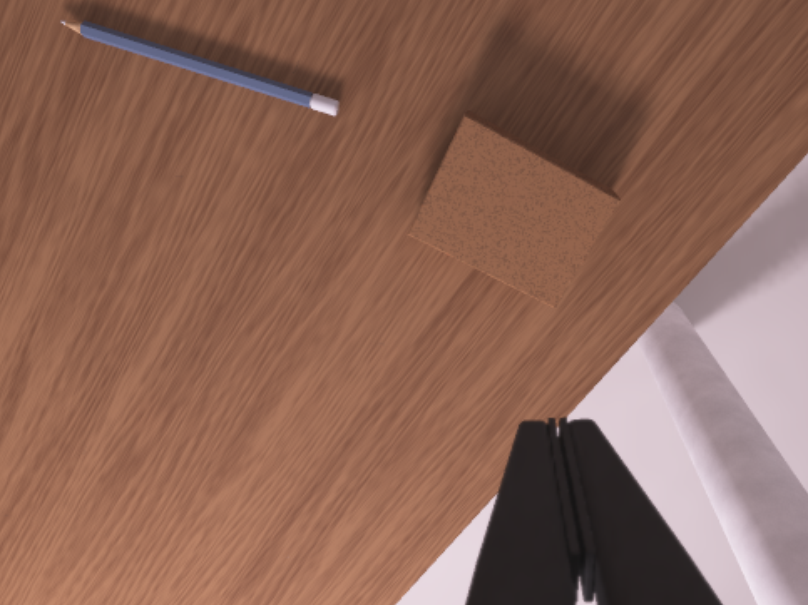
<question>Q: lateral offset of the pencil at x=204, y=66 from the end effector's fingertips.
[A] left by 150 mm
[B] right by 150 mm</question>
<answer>[A]</answer>
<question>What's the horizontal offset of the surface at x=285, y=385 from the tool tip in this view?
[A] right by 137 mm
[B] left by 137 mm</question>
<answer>[B]</answer>
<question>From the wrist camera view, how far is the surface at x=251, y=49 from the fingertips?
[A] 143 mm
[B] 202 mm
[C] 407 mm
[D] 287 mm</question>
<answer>[D]</answer>
